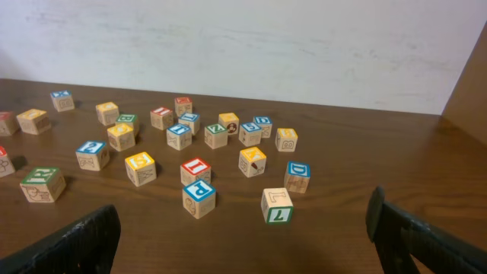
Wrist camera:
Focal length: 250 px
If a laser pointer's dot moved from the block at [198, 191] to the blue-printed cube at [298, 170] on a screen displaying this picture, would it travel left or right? right
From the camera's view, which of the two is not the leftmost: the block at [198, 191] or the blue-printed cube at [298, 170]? the blue-printed cube
